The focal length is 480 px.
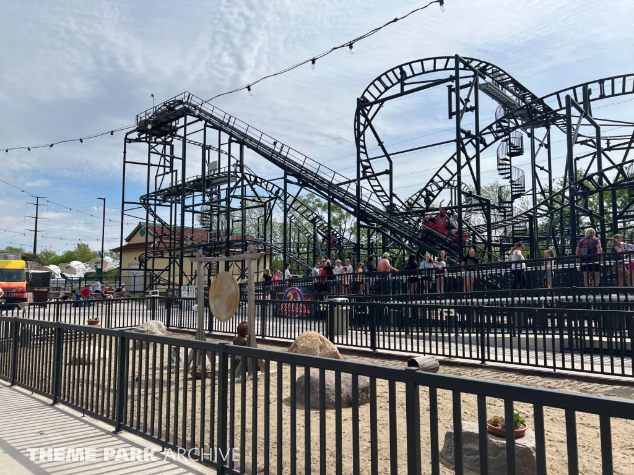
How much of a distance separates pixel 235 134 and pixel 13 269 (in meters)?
16.1

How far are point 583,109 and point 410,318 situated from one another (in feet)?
53.7

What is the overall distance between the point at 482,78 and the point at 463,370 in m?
18.1

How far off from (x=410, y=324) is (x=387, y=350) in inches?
28.4

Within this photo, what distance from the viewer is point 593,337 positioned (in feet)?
26.4

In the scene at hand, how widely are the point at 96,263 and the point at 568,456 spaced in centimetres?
4864

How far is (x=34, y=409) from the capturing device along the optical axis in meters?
6.06

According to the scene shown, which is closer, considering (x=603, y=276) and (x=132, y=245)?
(x=603, y=276)

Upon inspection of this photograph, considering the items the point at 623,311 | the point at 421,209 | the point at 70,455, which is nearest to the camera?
the point at 70,455

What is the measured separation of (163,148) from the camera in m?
36.2

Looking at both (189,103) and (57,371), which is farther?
(189,103)

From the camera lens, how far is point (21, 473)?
13.4ft

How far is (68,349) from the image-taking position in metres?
6.10

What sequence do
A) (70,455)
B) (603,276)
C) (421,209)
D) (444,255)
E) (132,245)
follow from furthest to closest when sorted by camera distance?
(132,245)
(421,209)
(444,255)
(603,276)
(70,455)

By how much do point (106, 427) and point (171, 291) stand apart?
2476 cm

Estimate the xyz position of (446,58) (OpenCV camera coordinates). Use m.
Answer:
(6.25, -8.64, 23.08)

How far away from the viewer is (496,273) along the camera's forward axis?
14414 millimetres

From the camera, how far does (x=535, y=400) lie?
2.33 m

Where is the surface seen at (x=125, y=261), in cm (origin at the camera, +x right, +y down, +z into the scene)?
(-2301, 287, 5772)

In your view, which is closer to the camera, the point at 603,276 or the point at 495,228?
the point at 603,276

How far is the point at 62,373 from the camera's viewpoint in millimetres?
6340

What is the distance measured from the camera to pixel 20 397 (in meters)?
6.73

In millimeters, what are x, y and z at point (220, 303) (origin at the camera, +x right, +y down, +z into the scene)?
(-1939, 1332, 9586)
